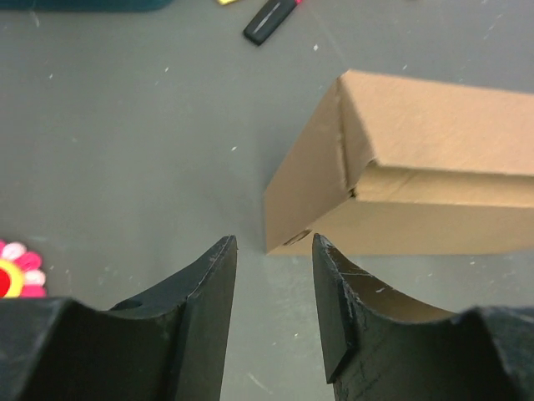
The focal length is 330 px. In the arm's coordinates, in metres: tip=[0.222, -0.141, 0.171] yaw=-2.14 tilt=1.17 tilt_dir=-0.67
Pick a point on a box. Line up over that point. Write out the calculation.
Box: pixel (403, 166)
Where the gripper would land: (234, 270)
Offset right in the image: about 0.042 m
Offset up in the image: about 0.024 m
Image right, in the arm's axes = (cos(yaw), sin(yaw)) = (cos(-2.14), sin(-2.14)) = (-0.539, -0.842)
Image up, in the arm's axes = (-sin(yaw), cos(yaw)) = (0.842, -0.539)
Move = offset right * image right + offset up * image up = 0.042 * (-0.539, -0.842) + 0.024 * (0.842, -0.539) = (-0.002, -0.048) m
Goal = tip + move = (0.222, -0.141) + (-0.002, -0.048) = (0.220, -0.189) m
Distance to move = sqrt((-0.002)^2 + (-0.048)^2) = 0.048 m
Lined up before the move (within 0.02 m)? 0.048 >= 0.02, so no
